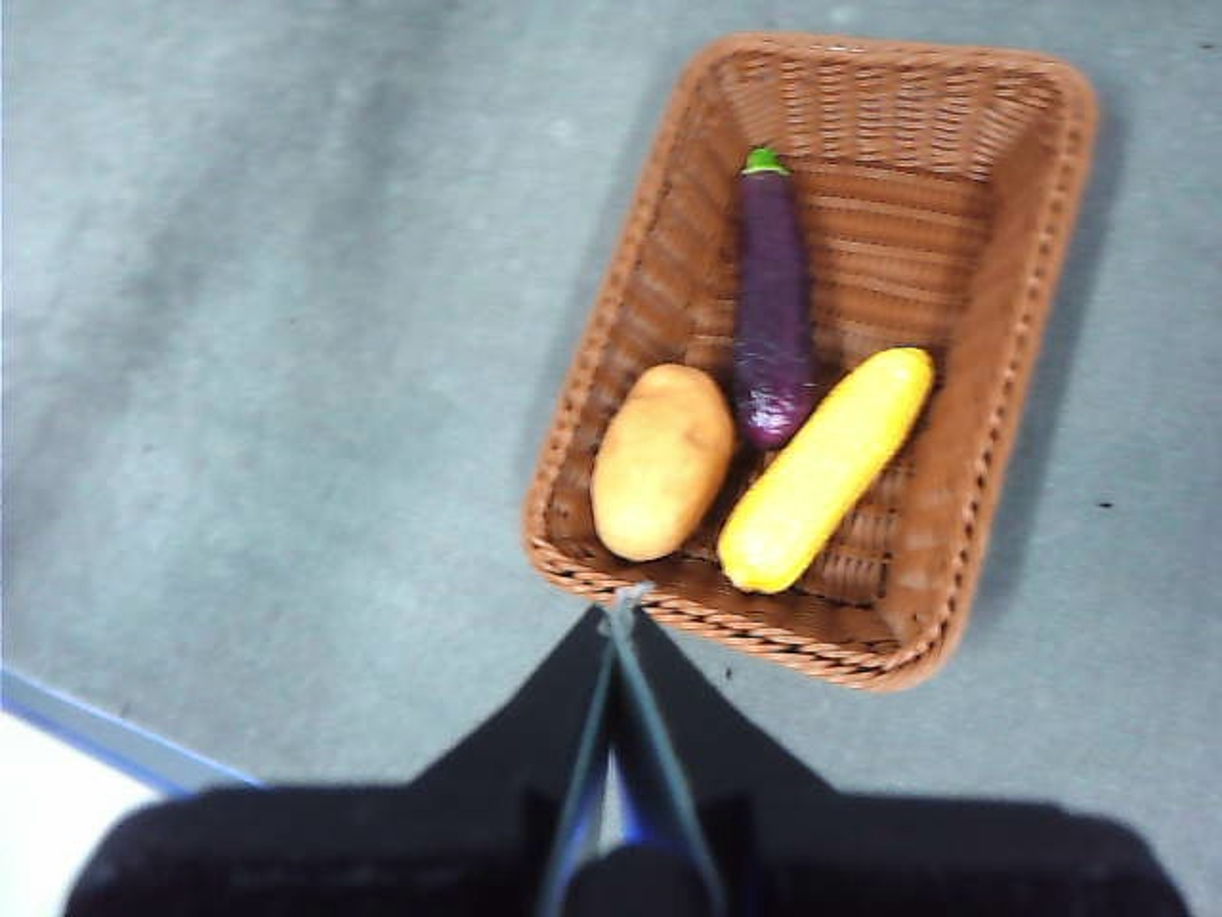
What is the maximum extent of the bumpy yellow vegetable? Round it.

~5 in

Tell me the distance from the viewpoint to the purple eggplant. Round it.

~16 in

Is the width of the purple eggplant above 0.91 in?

Yes

